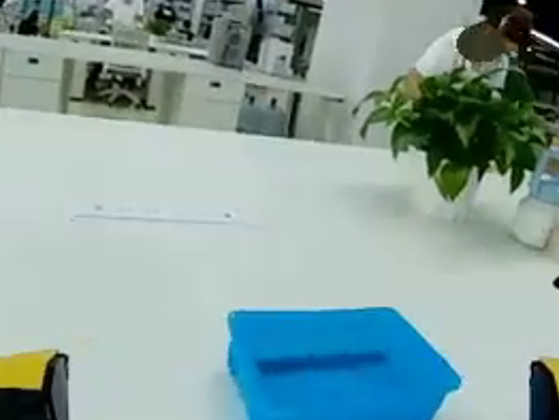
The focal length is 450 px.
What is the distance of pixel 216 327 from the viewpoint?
16.78 inches

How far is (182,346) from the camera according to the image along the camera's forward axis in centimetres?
38.7

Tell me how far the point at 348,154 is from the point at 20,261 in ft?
3.29

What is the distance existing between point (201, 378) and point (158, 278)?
0.528ft

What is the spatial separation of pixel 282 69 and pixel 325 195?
260.5 centimetres

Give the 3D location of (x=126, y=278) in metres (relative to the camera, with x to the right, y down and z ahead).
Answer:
(-0.166, 0.078, 0.470)

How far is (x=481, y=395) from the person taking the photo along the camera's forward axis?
0.38 meters

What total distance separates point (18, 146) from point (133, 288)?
517 millimetres

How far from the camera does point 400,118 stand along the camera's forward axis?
2.642 feet

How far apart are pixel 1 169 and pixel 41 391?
2.292 ft

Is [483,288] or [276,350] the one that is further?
[483,288]

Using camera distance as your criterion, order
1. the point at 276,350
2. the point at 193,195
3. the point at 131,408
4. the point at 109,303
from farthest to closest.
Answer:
the point at 193,195 → the point at 109,303 → the point at 276,350 → the point at 131,408

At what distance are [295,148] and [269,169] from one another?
0.858 feet

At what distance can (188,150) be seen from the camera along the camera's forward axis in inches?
39.33

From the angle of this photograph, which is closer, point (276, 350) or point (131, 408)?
point (131, 408)

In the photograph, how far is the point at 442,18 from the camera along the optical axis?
283.2 centimetres

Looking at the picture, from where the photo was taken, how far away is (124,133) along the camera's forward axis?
1.02 meters

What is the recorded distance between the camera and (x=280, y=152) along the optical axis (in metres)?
1.15

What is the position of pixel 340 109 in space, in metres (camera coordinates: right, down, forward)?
(0.405, -0.663, 2.927)

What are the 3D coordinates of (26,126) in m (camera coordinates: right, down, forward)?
(-0.579, -0.168, 0.900)

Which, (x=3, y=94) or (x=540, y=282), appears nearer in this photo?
(x=540, y=282)

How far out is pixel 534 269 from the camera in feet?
2.26

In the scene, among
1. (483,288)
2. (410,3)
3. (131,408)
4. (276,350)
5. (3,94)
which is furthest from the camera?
(410,3)
